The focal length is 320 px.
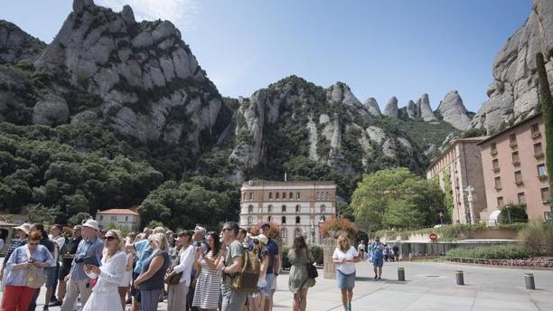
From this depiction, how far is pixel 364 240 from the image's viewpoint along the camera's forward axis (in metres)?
54.6

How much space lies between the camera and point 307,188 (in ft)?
237

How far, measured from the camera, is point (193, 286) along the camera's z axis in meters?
7.25

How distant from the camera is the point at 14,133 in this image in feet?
241

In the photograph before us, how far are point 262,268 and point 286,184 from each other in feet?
224

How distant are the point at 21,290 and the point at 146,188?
250ft

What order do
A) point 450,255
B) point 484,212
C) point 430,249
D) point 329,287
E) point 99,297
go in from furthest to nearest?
point 484,212 → point 430,249 → point 450,255 → point 329,287 → point 99,297

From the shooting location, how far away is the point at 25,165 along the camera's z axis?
2524 inches

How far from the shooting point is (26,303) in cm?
574

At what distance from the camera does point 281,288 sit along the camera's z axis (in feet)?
38.4

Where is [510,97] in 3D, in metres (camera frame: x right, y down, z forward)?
(43.79, -10.74, 57.20)

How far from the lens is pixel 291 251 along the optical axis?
6872mm

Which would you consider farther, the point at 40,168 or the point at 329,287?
the point at 40,168

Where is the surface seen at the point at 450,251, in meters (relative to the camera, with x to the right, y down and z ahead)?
(14.43, 7.96, 25.05)

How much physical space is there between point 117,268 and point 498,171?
4556 cm

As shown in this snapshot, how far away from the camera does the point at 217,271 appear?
516 centimetres

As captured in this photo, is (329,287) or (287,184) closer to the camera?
(329,287)

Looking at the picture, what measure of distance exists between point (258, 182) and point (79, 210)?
3568cm

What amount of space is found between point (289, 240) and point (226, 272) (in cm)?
6662

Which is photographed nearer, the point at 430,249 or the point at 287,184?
the point at 430,249

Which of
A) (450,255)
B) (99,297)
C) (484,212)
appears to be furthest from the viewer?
(484,212)

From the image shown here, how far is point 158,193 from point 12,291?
71.2 metres

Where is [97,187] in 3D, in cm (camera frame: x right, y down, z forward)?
(-3593, 671, 6706)
